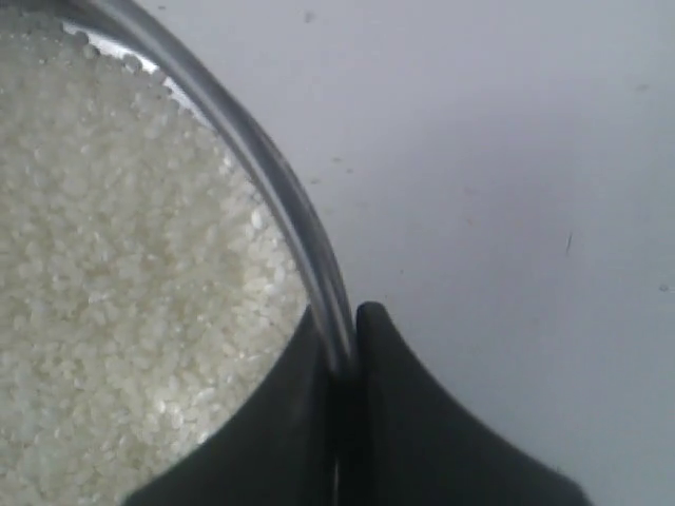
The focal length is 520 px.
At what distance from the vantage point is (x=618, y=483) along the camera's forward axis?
0.221m

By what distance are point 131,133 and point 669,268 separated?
0.710ft

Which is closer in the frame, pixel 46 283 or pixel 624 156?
pixel 46 283

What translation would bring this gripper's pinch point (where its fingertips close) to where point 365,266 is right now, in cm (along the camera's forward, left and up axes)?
(10.1, -1.3, 1.6)

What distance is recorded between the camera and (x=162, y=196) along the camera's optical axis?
15.6cm

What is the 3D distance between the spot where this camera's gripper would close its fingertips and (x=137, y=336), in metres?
0.071

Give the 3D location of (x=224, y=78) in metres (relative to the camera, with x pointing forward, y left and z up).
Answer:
(0.221, 0.047, 0.064)

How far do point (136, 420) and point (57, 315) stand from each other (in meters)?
0.040

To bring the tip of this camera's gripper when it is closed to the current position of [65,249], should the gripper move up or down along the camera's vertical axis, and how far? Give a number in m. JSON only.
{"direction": "up", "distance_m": 0.026}

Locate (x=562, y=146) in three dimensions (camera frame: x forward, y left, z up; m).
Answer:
(0.221, -0.096, 0.035)

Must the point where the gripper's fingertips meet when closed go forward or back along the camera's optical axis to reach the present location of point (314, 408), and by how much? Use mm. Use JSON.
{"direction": "back", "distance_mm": 38}

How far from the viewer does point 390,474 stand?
65mm

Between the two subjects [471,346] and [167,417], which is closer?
[167,417]

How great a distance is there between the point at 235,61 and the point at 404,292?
0.398 feet

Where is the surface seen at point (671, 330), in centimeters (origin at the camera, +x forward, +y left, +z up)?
(22.1, -14.1, -4.3)

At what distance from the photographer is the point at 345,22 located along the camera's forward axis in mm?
221

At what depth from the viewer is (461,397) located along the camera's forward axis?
8.72 inches

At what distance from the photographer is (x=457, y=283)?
22.1 cm

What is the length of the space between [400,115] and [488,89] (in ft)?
0.128

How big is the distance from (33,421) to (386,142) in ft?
0.524

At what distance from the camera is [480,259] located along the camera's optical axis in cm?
22.1

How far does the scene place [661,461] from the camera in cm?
22.1

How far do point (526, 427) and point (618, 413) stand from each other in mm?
39

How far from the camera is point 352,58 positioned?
22.1cm

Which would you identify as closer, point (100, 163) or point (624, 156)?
point (100, 163)
